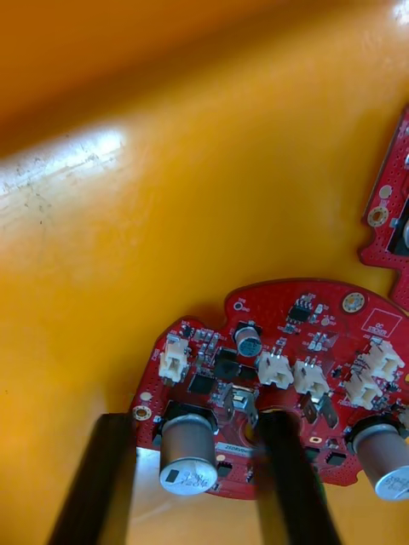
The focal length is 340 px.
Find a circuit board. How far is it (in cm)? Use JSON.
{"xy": [334, 332], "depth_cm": 9.5}
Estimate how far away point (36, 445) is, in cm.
10.9
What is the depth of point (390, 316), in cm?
9.3
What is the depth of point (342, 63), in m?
0.086
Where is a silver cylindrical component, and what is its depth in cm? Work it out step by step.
Pixel: (187, 458)
Edge pixels: (160, 454), (215, 454)
Apparent size = 215 - 160 = 55 px
True size ≈ 1.6 cm
Depth = focal length × true size / apparent size = 340 × 1.6 / 55 = 9.9 cm
